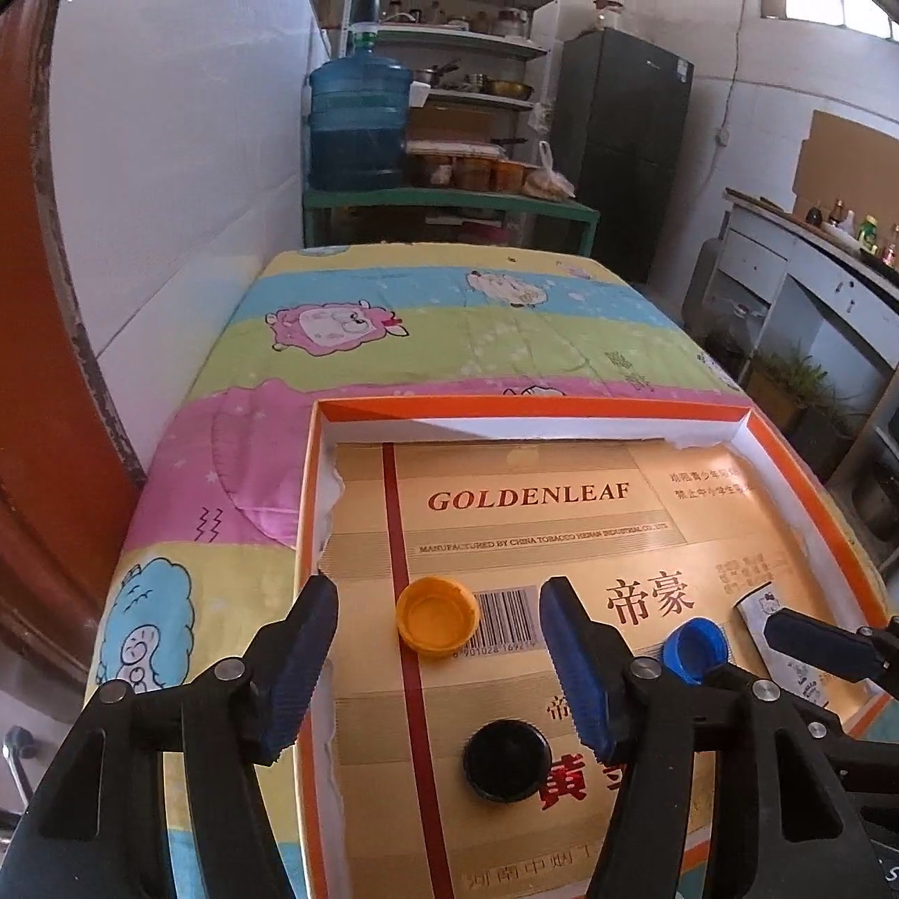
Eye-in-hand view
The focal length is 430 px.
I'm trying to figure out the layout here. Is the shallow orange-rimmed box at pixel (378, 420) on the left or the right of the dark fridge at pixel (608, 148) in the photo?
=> left
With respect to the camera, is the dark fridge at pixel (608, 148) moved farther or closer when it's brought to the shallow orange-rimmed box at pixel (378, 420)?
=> closer
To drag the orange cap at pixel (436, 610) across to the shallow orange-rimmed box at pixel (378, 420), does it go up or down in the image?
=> up
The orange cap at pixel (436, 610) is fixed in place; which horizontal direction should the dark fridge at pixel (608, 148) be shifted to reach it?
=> left
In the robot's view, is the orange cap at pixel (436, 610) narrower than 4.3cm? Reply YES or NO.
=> YES
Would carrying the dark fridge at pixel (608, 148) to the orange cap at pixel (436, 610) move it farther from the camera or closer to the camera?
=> closer
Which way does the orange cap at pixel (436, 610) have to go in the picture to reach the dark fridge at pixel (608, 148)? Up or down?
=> up
